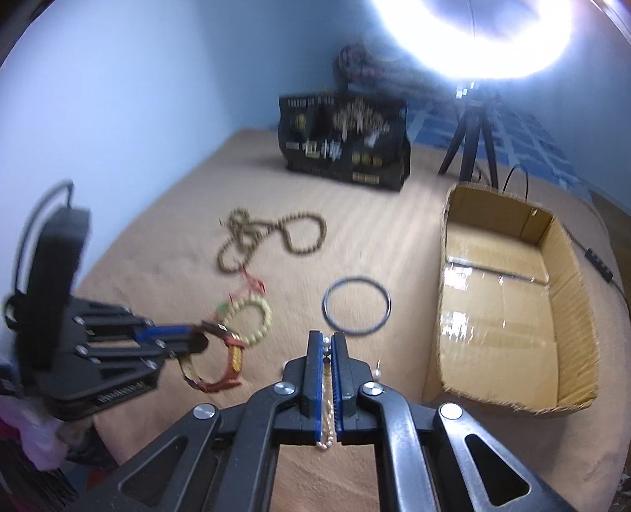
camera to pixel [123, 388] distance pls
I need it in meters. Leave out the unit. 0.099
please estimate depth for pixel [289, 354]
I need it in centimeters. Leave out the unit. 23.7
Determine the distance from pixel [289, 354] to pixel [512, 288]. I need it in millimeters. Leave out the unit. 267
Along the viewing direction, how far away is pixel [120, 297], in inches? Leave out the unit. 12.9
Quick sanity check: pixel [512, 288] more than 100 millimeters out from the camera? Yes
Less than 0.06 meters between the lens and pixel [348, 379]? No
